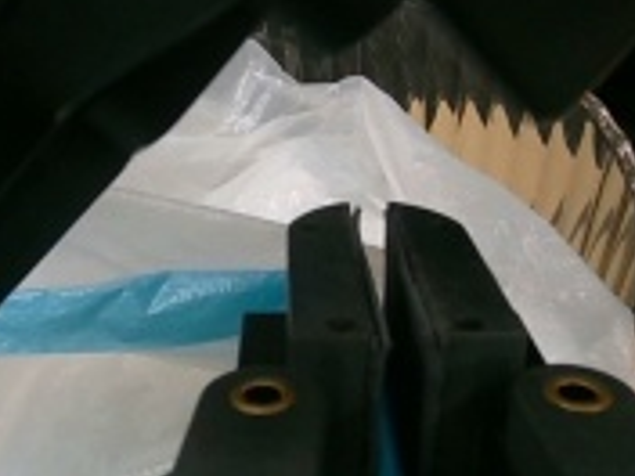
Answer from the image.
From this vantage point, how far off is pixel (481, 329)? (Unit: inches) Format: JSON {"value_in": 3.6}
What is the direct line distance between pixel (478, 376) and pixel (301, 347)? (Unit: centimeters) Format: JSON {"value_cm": 2.1}
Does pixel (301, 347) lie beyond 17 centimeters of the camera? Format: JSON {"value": false}
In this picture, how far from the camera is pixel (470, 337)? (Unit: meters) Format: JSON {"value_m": 0.092}
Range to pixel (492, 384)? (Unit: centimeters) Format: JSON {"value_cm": 9.3}
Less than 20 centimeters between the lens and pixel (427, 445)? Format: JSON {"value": true}
